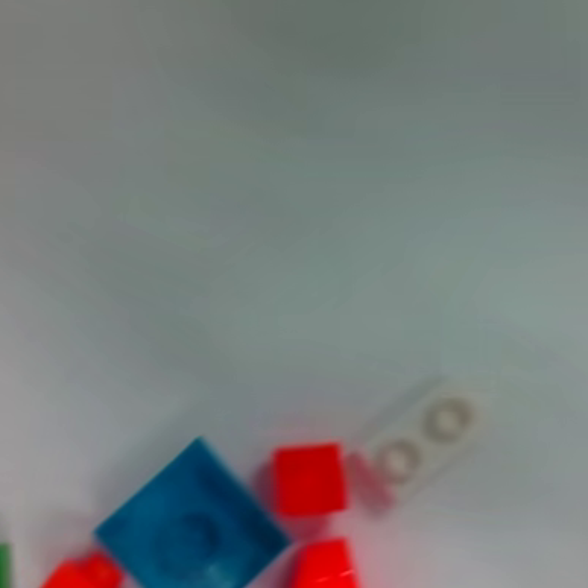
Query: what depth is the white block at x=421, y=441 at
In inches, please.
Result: ~8.5 inches
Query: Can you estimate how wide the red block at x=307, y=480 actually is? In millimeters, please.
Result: ~17 millimeters
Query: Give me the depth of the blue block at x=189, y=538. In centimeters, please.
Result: ~20.6 centimeters
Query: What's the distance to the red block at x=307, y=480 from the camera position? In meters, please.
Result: ~0.209 meters
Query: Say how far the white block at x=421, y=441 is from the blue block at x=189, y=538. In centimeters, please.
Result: ~5.7 centimeters
